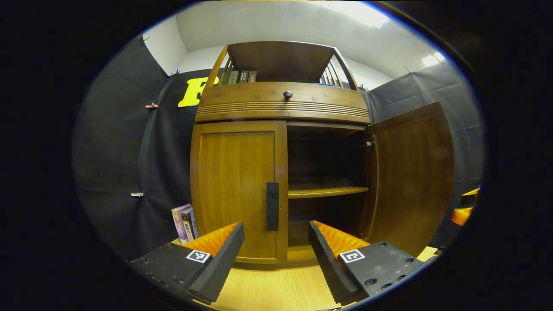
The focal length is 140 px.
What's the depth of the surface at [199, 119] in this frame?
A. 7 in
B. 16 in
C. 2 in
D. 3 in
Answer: D
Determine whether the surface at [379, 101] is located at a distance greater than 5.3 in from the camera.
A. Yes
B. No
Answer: A
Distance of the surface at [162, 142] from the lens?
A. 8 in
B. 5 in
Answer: A
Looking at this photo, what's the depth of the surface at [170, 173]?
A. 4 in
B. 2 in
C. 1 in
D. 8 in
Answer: D
